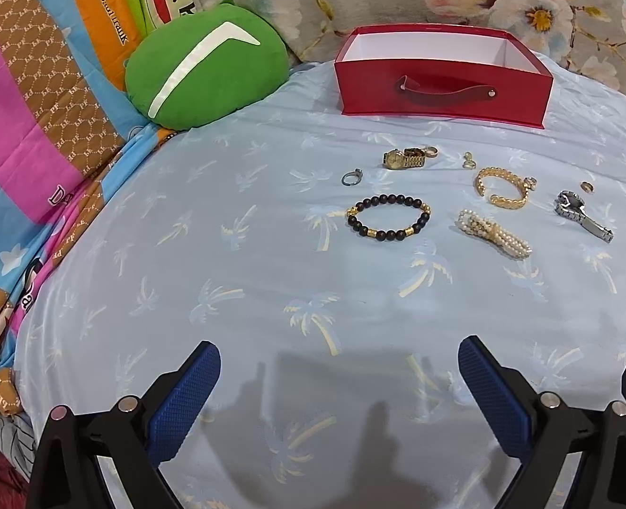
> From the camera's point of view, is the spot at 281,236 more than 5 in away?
yes
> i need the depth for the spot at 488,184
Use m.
The spot at 488,184 sits about 0.257 m away.
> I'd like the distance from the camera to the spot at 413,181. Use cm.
I'd estimate 28.1 cm.
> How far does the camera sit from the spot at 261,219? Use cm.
Estimated at 28.9 cm.
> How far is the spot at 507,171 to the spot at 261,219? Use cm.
26.7 cm or so.
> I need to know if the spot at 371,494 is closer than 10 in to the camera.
yes
